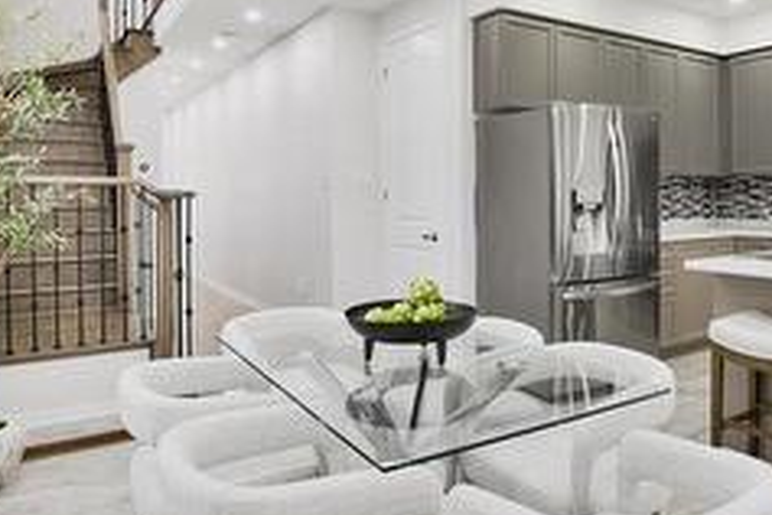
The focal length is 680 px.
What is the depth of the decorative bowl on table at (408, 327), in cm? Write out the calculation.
Edges: (345, 318), (475, 320)
Real size: about 35.9 cm
Size in the image = sqrt((475 - 345)^2 + (320 - 318)^2) = 130 px
Depth = focal length * real size / size in the image = 680 * 35.9 / 130 = 187.8 cm
